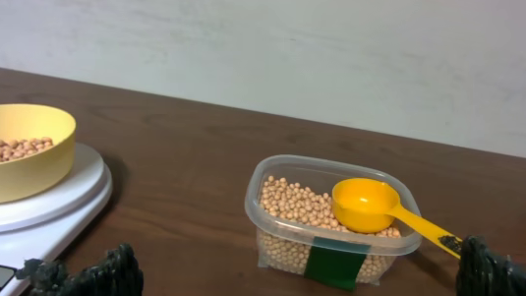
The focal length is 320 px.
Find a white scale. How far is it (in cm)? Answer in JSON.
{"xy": [30, 225], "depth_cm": 27.4}
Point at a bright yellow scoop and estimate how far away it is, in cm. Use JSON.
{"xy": [367, 200], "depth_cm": 32.5}
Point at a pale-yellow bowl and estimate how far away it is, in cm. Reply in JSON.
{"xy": [15, 179], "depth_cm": 25.0}
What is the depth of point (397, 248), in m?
0.254
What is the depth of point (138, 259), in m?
0.291
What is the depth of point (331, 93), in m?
0.595
